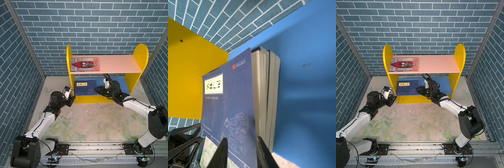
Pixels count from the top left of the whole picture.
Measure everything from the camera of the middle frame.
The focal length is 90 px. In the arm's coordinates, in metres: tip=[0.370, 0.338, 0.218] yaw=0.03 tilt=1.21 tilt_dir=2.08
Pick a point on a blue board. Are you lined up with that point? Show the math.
Blue board: pixel (321, 72)
Spot straight below the gripper: (266, 142)
Error right in the picture ≈ 0.076 m
Error up in the picture ≈ 0.063 m
Picture right, in the arm's axes = (cos(yaw), sin(yaw)) = (cos(0.03), sin(0.03)) = (1.000, 0.030)
Picture up, in the arm's axes = (-sin(yaw), cos(yaw)) = (-0.030, 1.000)
Move = error right · picture right + error up · picture up = 0.076 · (1.000, 0.030) + 0.063 · (-0.030, 1.000) = (0.074, 0.065) m
Goal = tip + move = (0.370, 0.338) + (0.074, 0.065) = (0.444, 0.403) m
Distance to move = √(0.074² + 0.065²) = 0.098 m
Lined up (within 0.02 m)? 0.098 ≥ 0.02, so no
